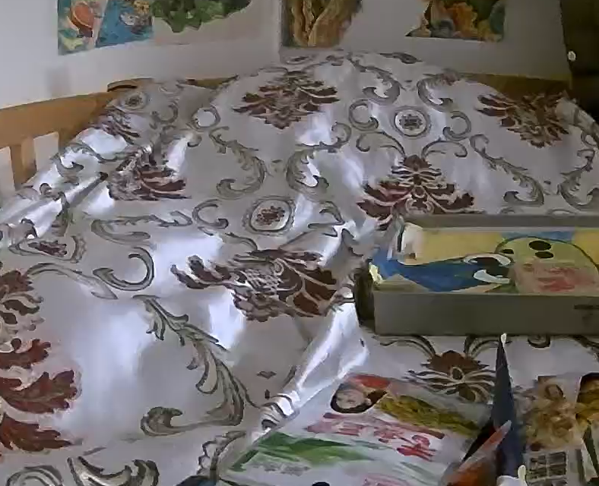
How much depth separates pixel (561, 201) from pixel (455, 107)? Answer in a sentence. Relative to the camera, pixel (455, 107) is deeper than pixel (561, 201) by 15.1 centimeters.
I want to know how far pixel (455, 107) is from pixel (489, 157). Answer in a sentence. The distance from pixel (455, 107) to pixel (489, 157) is 12.5 centimeters.
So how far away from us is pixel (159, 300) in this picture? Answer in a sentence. The camera is separated from pixel (159, 300) by 40.8 centimeters.
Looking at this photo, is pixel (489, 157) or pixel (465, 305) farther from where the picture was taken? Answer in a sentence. Between pixel (465, 305) and pixel (489, 157), the one that lies farther from the camera is pixel (489, 157).
